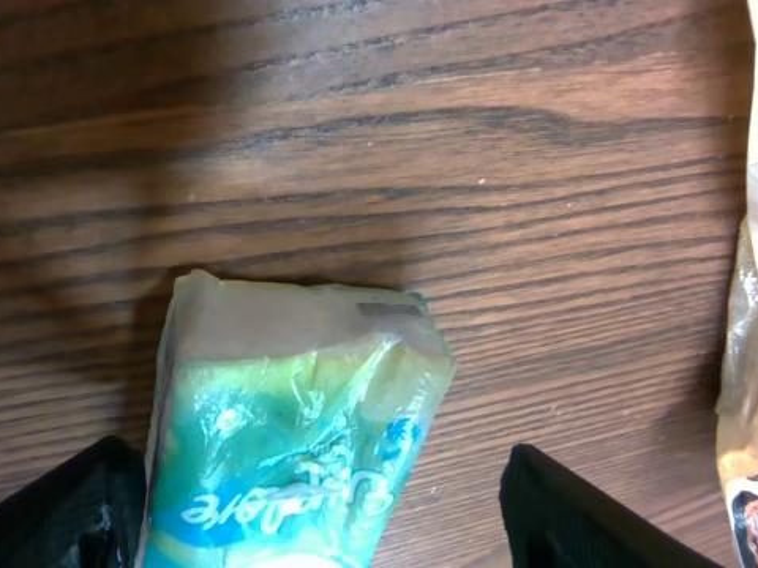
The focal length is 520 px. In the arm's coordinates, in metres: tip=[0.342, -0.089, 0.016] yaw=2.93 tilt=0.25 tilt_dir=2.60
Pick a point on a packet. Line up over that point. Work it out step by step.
Packet: at (305, 373)
Where the gripper would land: (313, 466)
Gap right in the image ≈ -0.001 m
Gap up in the image ≈ 0.022 m
Image right, in the arm's axes = (cos(yaw), sin(yaw)) = (cos(2.93), sin(2.93)) = (-0.978, 0.210)
Image up, in the arm's axes = (-sin(yaw), cos(yaw)) = (-0.210, -0.978)
Move = gap right · image right + gap up · image up = -0.001 · (-0.978, 0.210) + 0.022 · (-0.210, -0.978) = (-0.004, -0.022) m
Goal = tip + move = (0.342, -0.089) + (-0.004, -0.022) = (0.338, -0.111) m
Length of the move = √((-0.004)² + (-0.022)²) = 0.022 m
Lined up before moving (within 0.02 m)? 0.022 ≥ 0.02, so no
